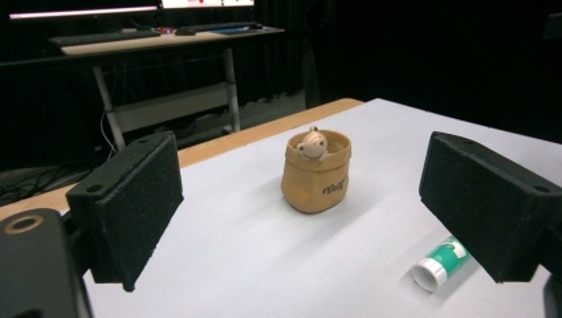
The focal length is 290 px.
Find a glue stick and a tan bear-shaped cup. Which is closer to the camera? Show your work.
Glue stick: at (438, 266), depth ≈ 24.8 cm
Tan bear-shaped cup: at (314, 180), depth ≈ 32.7 cm
Compare the depths: 24.8 < 32.7
Closer to the camera: glue stick
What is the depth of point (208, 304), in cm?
25.1
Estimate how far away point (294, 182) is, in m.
0.339
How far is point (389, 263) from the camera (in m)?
0.284
